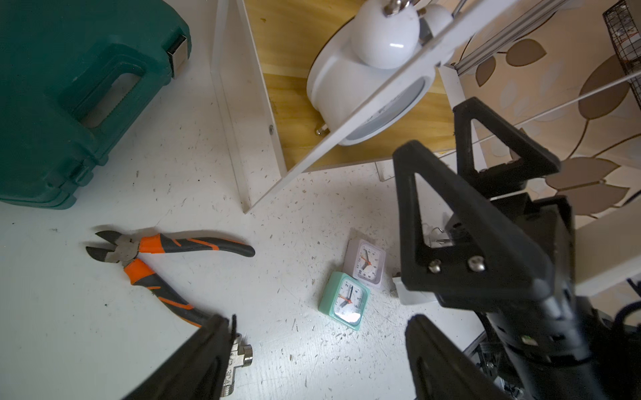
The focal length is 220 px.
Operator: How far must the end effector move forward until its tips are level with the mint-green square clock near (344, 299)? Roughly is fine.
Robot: Approximately 6 inches.
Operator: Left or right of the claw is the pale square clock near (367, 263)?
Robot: Right.
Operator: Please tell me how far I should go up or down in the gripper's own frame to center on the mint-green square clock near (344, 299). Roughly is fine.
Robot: Down by 7 inches.
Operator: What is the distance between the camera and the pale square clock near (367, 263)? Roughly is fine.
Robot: Approximately 14 inches.
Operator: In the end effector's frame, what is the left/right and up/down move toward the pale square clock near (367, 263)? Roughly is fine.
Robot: Right by 3 inches / down by 6 inches.
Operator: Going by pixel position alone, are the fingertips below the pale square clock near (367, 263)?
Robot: Yes.
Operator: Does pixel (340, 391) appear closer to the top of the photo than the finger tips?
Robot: No.
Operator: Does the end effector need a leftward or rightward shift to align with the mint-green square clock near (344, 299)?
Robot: Right.
